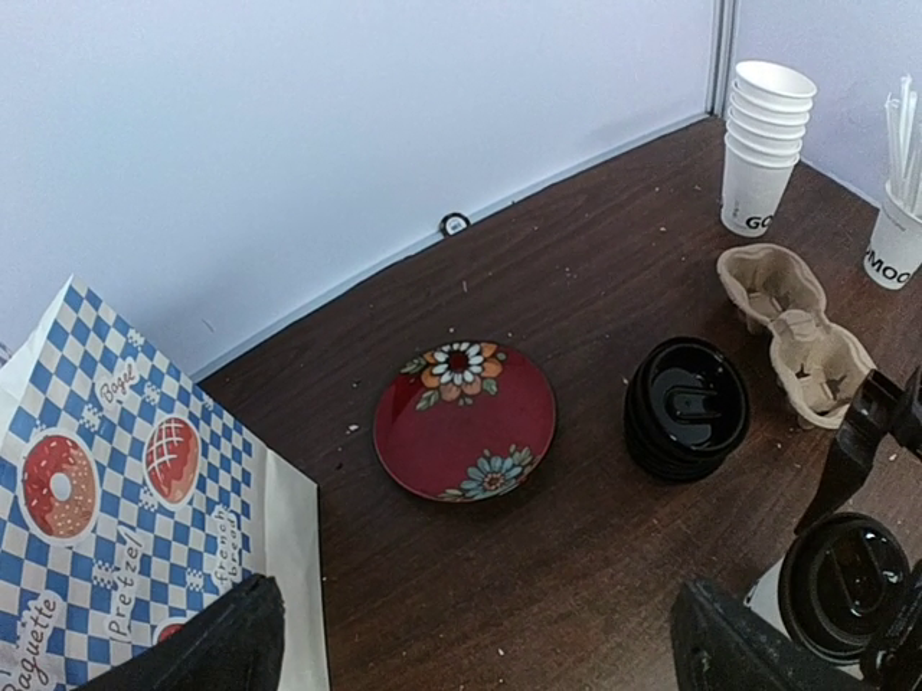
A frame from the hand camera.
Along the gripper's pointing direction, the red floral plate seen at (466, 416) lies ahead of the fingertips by 0.30m.
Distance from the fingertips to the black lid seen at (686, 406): 0.27m.
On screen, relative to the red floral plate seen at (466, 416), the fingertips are lower.
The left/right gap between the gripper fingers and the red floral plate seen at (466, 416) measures 0.01m left.
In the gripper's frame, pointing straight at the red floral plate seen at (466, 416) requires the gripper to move down.
